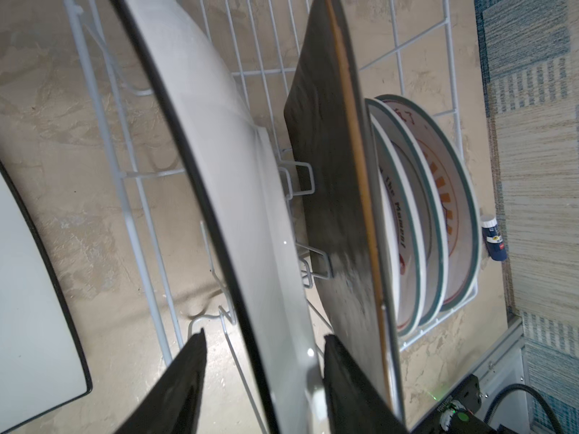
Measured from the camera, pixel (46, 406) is 19.0 centimetres away.
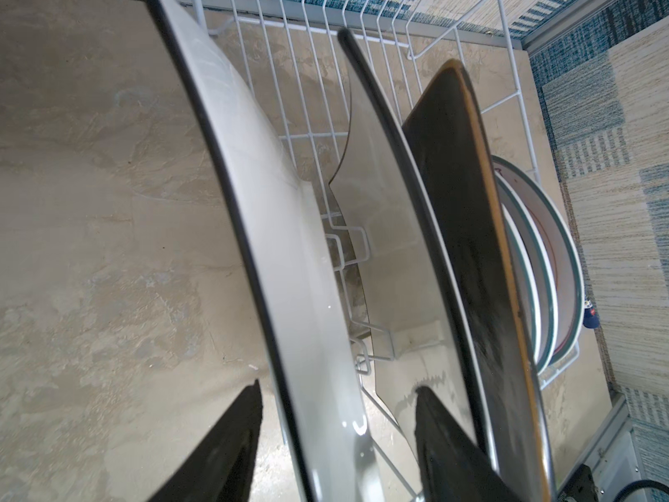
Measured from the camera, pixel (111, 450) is 21.5 centimetres away.
